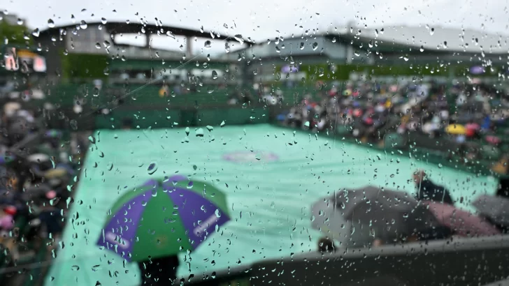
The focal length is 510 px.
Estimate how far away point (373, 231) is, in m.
5.031
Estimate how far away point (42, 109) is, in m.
3.745
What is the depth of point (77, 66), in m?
3.716
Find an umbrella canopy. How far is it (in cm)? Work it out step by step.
Location: (164, 219)
Opposite edges: (98, 238), (226, 201)
Size in pixels = √((226 − 98)² + (238 − 201)²) = 133 px
True size ≈ 106.6 cm
Distance from the camera = focal length × true size ÷ size in pixels = 510 × 106.6 ÷ 133 = 408.8 cm
